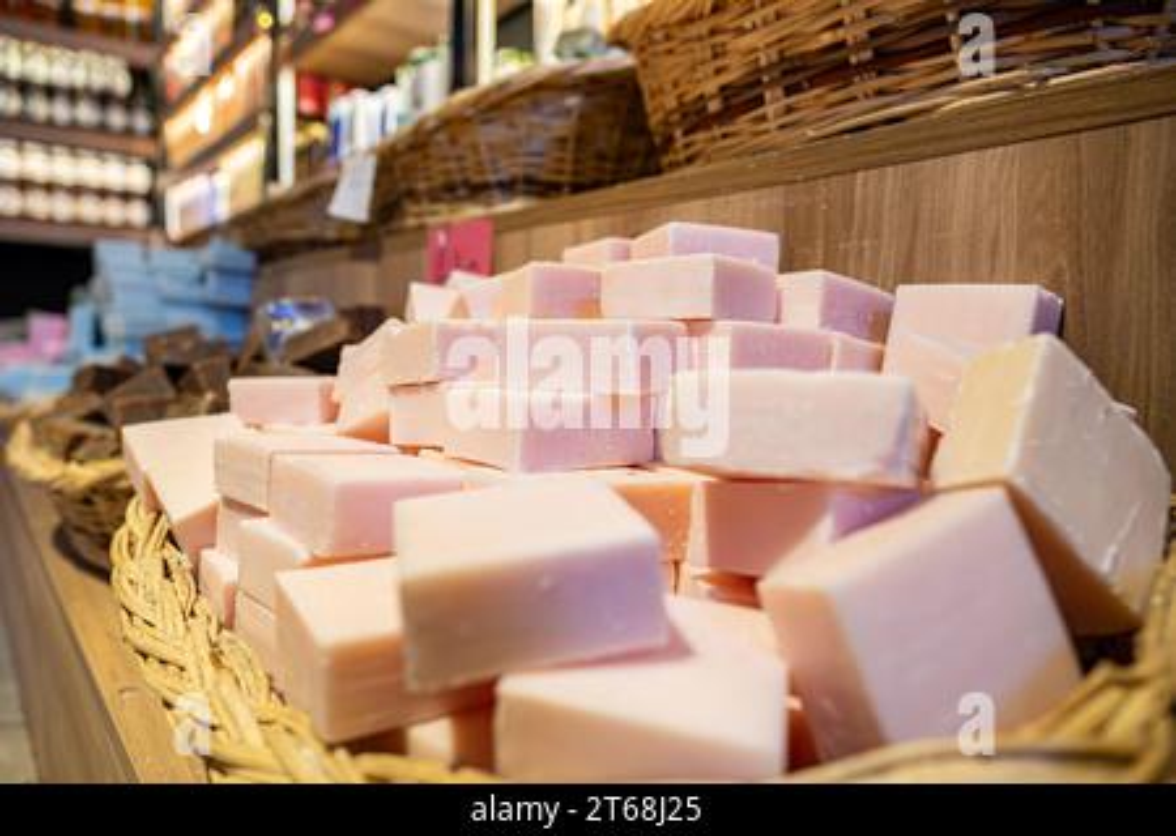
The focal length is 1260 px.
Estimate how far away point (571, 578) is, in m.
0.728
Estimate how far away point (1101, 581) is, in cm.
76.3
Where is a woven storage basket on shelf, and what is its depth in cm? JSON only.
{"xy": [518, 142], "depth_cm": 136.3}
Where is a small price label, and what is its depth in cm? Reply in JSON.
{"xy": [354, 189], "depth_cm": 157.9}
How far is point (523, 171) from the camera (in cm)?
139.9
